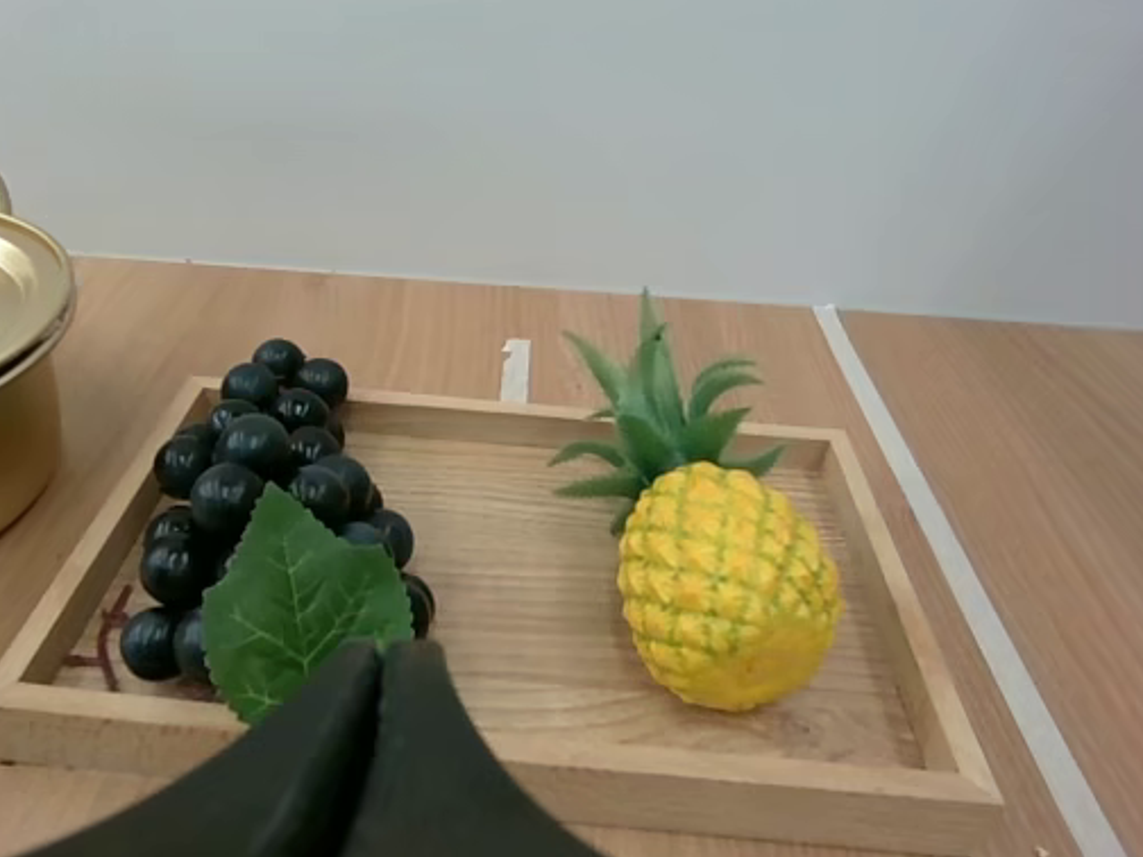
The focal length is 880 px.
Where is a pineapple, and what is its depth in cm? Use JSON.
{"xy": [726, 577], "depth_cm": 22.2}
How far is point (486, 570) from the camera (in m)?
0.293
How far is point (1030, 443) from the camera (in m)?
0.381
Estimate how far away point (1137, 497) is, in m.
0.353
